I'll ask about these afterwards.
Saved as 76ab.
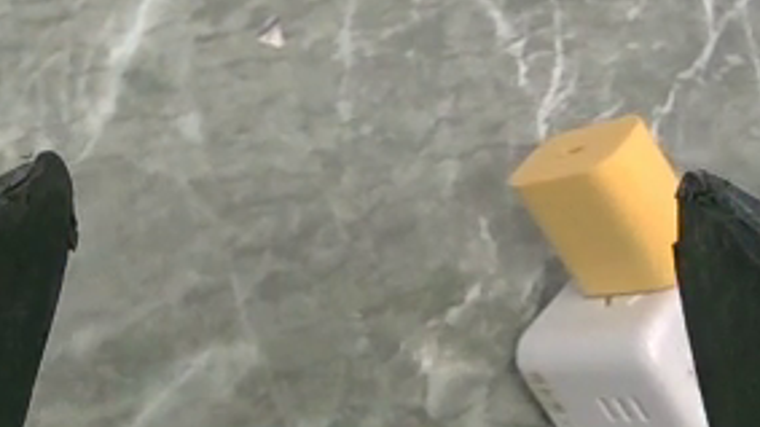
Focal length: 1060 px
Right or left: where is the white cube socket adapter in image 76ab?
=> Right
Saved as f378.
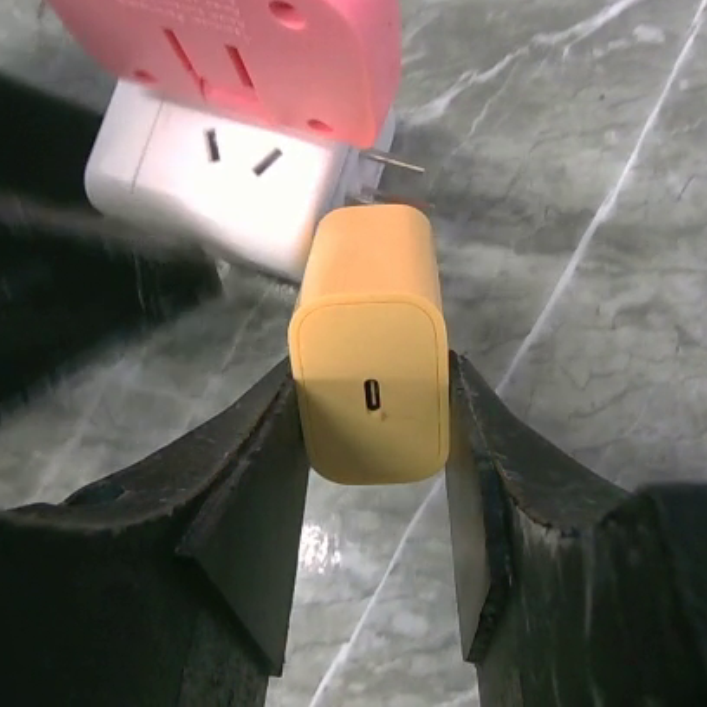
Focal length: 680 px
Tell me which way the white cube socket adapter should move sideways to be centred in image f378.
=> Right
